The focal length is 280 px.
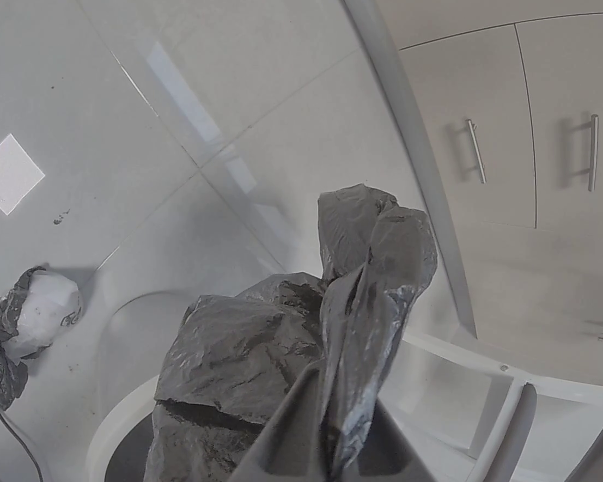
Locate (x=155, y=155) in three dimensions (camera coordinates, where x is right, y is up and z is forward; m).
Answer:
(-0.200, 0.113, 0.351)

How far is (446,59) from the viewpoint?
39.7cm

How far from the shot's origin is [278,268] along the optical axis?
51.7 centimetres

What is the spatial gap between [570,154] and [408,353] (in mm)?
805

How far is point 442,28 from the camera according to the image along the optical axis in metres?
0.357

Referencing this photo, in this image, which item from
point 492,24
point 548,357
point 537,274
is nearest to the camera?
point 492,24

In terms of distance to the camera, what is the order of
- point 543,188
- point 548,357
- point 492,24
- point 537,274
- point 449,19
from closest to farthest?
point 492,24
point 449,19
point 543,188
point 537,274
point 548,357

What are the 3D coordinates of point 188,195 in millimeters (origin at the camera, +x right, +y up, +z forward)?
(-163, 63, 391)

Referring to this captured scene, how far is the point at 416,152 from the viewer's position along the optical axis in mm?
676

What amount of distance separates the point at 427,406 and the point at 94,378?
122.2 cm

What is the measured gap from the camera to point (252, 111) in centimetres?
42.2

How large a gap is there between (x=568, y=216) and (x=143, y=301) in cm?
79.5

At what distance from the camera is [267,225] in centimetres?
48.2

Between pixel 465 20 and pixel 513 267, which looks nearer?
pixel 465 20

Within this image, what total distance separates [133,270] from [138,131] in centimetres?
18.7

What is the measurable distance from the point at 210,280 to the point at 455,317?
1.152 metres

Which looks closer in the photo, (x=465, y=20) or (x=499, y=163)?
(x=465, y=20)

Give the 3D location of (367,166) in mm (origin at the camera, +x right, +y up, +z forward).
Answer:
(148, 167, 611)

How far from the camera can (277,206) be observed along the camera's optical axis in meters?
0.488

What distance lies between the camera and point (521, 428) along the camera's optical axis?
0.306 m

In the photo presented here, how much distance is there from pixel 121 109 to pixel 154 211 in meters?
0.143

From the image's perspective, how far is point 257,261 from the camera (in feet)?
1.584

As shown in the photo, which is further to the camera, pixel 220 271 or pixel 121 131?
pixel 220 271
